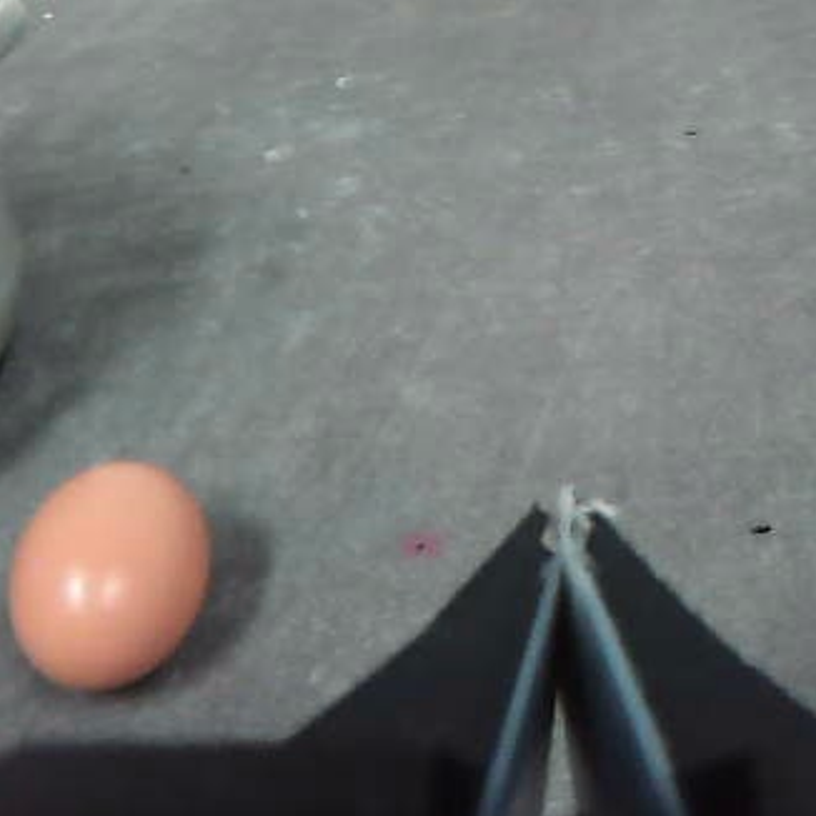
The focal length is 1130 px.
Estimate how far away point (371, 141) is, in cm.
51.4
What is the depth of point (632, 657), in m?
0.09
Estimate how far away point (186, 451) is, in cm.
33.8
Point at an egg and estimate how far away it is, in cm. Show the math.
Location: (113, 554)
Opposite edges: (108, 464), (108, 689)
Apparent size = 689 - 464 = 225 px
Physical size: about 5.4 cm
Distance from the camera = focal length * physical size / apparent size = 1130 * 5.4 / 225 = 27.1 cm
